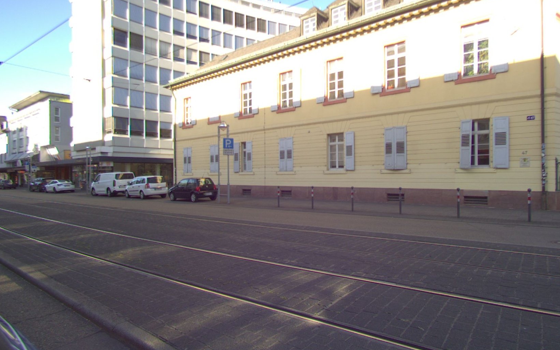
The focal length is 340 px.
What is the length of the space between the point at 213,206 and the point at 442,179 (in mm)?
11404

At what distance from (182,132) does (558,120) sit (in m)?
24.5

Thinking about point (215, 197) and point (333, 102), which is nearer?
point (333, 102)

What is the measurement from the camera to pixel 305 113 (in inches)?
787

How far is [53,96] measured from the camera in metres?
55.3

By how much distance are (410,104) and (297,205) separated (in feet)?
23.8

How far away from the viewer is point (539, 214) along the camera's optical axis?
11517 millimetres

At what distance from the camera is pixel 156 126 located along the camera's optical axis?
41440 millimetres

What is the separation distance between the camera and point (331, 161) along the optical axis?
19.1 m

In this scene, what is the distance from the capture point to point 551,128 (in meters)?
12.5

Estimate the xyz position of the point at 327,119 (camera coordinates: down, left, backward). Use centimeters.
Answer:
(-299, -267, -1887)

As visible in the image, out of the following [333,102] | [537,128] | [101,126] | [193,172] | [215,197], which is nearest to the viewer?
[537,128]

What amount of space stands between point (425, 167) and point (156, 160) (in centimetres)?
3219

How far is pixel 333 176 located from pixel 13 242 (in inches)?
558

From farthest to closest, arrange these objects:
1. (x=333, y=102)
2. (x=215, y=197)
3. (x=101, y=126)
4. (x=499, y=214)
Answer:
(x=101, y=126), (x=215, y=197), (x=333, y=102), (x=499, y=214)

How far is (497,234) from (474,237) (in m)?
0.96

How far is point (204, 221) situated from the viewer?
36.7ft

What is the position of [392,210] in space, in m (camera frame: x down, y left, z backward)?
(1.42, -4.65, -13.87)

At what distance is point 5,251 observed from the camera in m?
6.90

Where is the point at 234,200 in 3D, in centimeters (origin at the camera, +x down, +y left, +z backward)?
(157, 283, -2123)

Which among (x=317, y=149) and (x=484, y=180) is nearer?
(x=484, y=180)

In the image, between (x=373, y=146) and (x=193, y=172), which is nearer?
(x=373, y=146)

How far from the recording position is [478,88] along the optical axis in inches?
552
